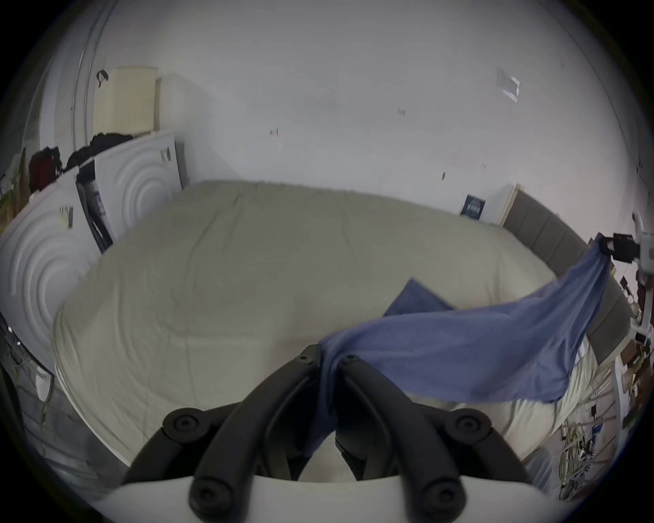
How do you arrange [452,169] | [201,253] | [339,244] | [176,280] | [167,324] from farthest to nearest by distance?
1. [452,169]
2. [339,244]
3. [201,253]
4. [176,280]
5. [167,324]

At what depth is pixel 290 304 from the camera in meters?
0.42

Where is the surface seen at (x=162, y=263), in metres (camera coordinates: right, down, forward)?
(-0.501, 0.002, 0.454)

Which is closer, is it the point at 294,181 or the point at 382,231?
the point at 382,231

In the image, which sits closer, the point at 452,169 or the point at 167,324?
the point at 167,324

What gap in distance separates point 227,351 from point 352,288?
322mm

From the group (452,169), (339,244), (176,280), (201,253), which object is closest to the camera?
(176,280)

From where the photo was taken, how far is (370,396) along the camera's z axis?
6.3 centimetres

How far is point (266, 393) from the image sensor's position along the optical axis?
0.06 m

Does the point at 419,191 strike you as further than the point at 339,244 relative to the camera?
Yes

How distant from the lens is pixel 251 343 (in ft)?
1.09

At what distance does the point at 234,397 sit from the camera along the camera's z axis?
24.7 centimetres

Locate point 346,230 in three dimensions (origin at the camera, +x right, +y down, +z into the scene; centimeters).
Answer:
(7.4, -11.9, 71.8)

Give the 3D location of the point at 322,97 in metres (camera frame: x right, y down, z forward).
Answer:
(-0.024, -0.819, 0.732)

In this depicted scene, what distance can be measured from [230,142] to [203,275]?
0.85 metres

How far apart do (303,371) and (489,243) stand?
47.53 inches

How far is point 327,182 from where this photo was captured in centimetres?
101.0

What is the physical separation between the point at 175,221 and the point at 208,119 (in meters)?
0.65

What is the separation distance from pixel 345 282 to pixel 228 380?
35.0 cm

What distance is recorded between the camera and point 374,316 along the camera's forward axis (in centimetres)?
41.8

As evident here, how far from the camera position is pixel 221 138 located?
33.22 inches

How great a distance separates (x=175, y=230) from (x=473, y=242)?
4.489 feet

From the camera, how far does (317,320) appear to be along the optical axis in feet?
1.30
